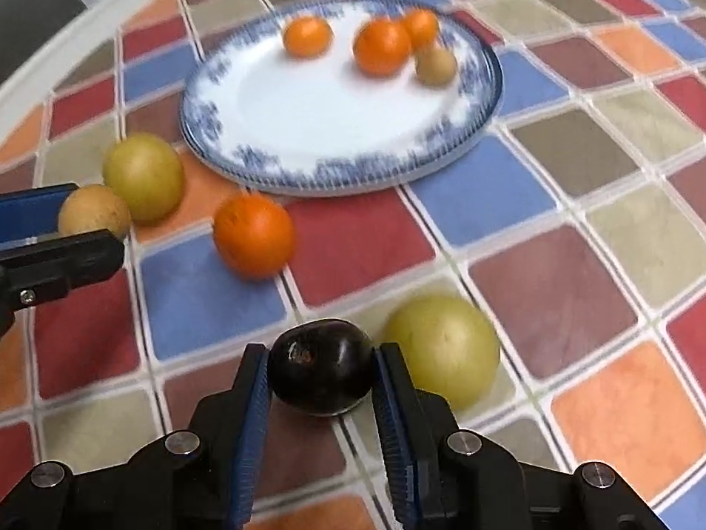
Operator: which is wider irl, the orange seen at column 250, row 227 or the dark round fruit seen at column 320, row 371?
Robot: the orange
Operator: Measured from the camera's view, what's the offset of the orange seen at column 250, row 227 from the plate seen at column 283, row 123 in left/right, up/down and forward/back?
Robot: 0.7 cm left; 6.6 cm down; 8.5 cm back
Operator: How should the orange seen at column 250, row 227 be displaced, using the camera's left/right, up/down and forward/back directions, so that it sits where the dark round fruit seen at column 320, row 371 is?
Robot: 3.0 cm right; 3.5 cm down; 9.3 cm back
